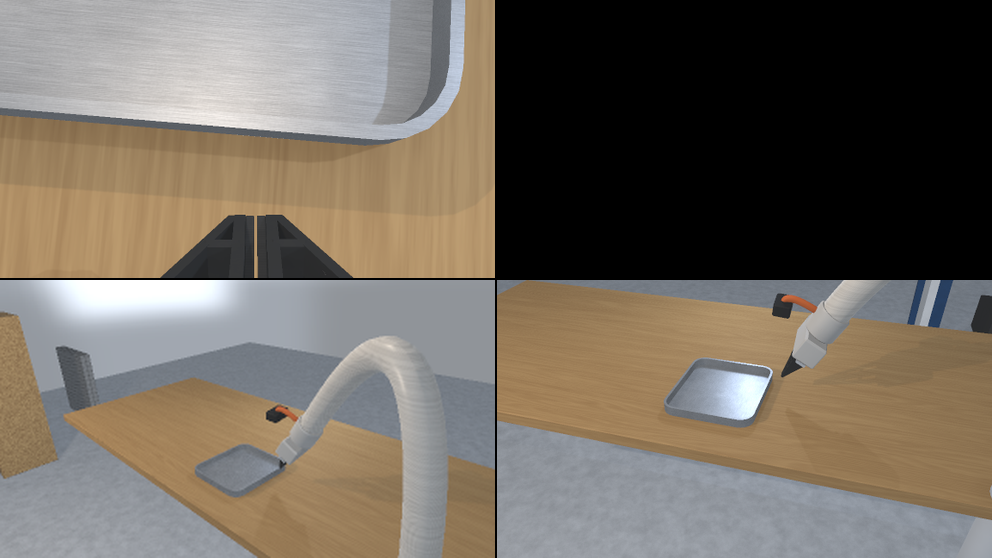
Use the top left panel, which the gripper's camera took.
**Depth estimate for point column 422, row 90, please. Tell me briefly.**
Somewhere near 7.9 in.

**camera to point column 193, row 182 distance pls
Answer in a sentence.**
The depth is 7.7 in.

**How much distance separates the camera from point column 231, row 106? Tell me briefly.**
Roughly 7.7 in from the viewpoint.

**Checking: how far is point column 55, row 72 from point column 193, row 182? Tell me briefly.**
Looks like 2.6 in.

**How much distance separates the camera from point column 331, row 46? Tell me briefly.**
7.9 in, roughly.

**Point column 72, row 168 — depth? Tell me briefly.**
7.6 in, roughly.

